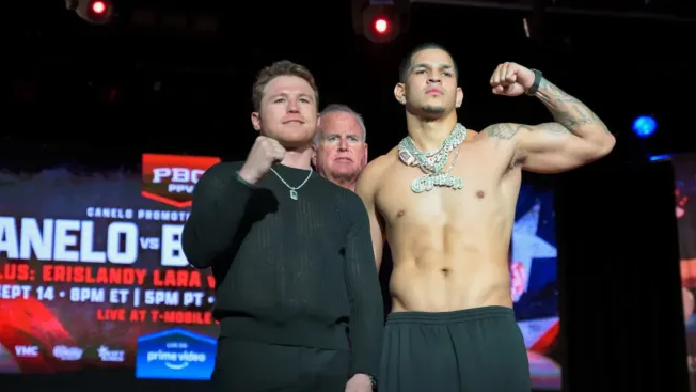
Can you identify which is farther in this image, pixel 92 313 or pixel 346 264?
pixel 92 313

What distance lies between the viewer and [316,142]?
15.3ft

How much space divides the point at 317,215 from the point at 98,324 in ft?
15.2

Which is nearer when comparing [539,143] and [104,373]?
[539,143]

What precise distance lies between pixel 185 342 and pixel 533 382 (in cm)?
271

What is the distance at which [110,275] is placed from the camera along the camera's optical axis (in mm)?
7322

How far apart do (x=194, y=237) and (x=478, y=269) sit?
3.73 feet

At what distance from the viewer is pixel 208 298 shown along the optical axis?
24.4 ft

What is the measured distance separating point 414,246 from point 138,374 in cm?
418

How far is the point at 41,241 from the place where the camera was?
729cm

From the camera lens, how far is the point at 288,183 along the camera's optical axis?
3093 millimetres

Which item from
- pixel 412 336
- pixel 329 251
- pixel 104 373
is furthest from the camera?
pixel 104 373

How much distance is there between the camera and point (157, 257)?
7385 mm

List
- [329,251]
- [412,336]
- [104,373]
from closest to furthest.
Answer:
[329,251], [412,336], [104,373]

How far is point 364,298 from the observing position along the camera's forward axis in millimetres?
3049

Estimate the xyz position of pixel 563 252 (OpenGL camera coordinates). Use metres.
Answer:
(1.75, -0.46, -8.14)

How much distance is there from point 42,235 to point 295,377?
4945mm

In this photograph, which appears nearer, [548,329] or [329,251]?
[329,251]

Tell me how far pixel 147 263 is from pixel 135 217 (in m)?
0.35

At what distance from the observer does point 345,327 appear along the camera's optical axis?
3001mm

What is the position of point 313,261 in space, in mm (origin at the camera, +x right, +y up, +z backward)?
(-102, -192, -2971)

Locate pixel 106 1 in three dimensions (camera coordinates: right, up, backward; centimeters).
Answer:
(-151, 122, -631)

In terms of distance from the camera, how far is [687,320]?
25.0 ft
